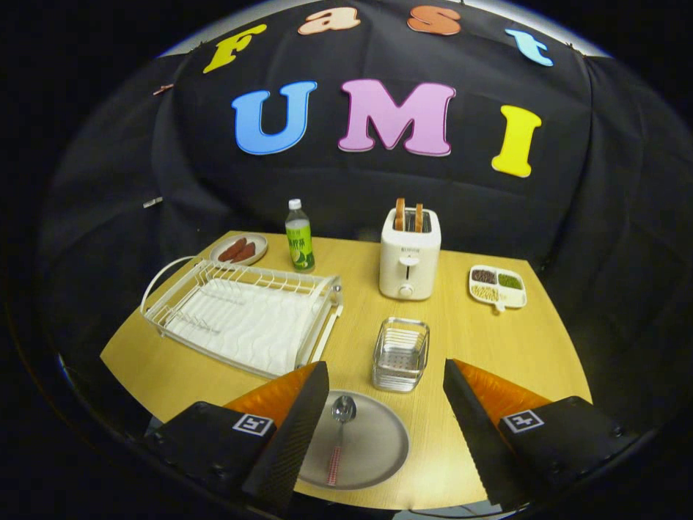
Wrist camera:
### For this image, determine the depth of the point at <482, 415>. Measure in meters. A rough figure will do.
0.07 m

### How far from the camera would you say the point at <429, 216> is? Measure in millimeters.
552 mm

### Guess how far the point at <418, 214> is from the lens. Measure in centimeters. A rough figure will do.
50 cm

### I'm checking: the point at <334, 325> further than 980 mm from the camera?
no

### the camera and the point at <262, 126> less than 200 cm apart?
yes

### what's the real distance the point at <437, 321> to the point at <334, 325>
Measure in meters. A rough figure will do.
0.21 m

